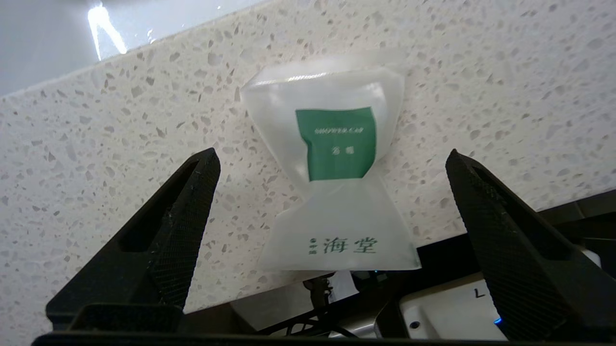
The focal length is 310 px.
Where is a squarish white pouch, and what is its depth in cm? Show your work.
Location: (324, 104)
Edges: (321, 59), (337, 269)
Apparent span = √((337 − 321)² + (269 − 59)²) = 211 px
True span ≈ 8.5 cm
Distance = focal length × true span ÷ apparent span = 310 × 8.5 ÷ 211 = 12.5 cm
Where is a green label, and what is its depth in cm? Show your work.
Location: (337, 131)
Edges: (307, 145), (375, 141)
Apparent span = √((375 − 307)² + (145 − 141)²) = 68 px
True span ≈ 2.5 cm
Distance = focal length × true span ÷ apparent span = 310 × 2.5 ÷ 68 = 11.4 cm
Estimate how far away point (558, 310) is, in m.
0.06
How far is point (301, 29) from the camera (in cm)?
13.0
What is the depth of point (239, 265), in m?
0.16
